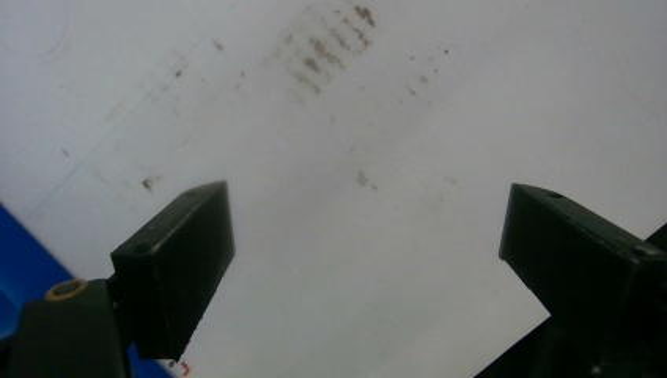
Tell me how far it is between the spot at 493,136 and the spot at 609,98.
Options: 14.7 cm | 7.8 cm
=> 7.8 cm
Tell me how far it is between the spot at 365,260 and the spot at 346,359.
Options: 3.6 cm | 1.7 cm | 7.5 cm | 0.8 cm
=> 7.5 cm
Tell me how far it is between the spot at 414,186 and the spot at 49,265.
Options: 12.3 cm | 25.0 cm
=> 25.0 cm
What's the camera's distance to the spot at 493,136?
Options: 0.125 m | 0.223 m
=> 0.223 m
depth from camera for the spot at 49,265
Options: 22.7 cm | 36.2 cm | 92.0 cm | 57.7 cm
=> 22.7 cm
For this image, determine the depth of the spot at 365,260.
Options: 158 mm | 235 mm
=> 235 mm
